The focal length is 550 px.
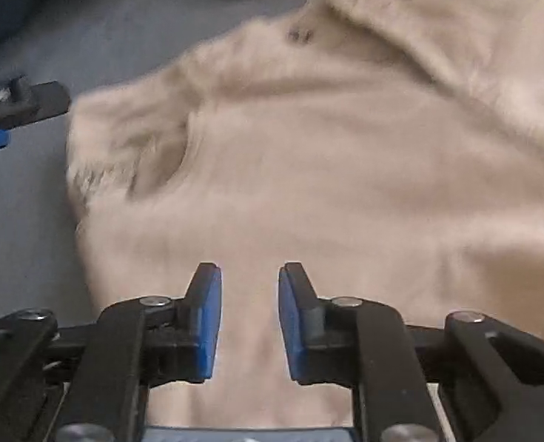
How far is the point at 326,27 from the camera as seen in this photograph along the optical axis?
1.092 ft

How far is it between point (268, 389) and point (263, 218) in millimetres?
86

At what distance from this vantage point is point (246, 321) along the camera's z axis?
253 millimetres

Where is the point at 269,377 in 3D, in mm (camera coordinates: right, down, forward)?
(-1, 69, 236)

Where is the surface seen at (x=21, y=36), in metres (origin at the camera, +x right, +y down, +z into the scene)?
(-0.238, -0.174, 0.464)

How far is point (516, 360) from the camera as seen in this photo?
85mm

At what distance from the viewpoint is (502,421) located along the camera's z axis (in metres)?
0.064

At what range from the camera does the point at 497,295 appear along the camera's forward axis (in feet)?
0.757

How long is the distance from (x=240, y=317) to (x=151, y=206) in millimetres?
79

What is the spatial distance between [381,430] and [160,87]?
299 mm

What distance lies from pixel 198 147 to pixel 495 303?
17.5 cm

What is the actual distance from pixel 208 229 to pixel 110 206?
5.9 centimetres

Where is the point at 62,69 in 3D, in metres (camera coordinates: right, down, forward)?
(-0.175, -0.126, 0.423)

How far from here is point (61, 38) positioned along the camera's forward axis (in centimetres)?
44.5

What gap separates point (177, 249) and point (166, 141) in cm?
7.1

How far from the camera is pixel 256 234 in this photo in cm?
27.1

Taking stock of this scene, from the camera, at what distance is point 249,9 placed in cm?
39.0

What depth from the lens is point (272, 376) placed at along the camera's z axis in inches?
9.32
